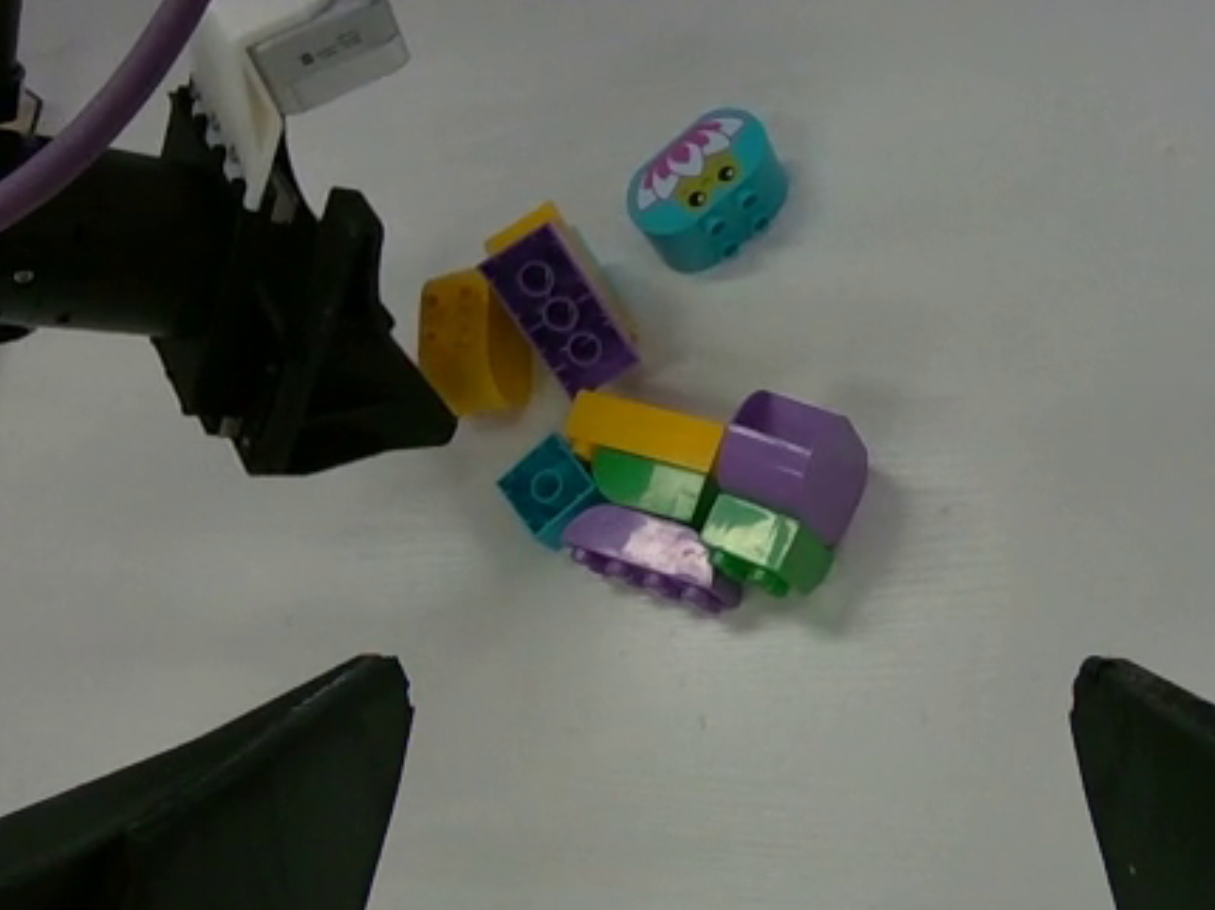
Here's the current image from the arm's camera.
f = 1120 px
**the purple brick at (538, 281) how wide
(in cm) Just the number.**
3.2

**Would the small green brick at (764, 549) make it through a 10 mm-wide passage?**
No.

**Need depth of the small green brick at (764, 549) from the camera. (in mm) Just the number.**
365

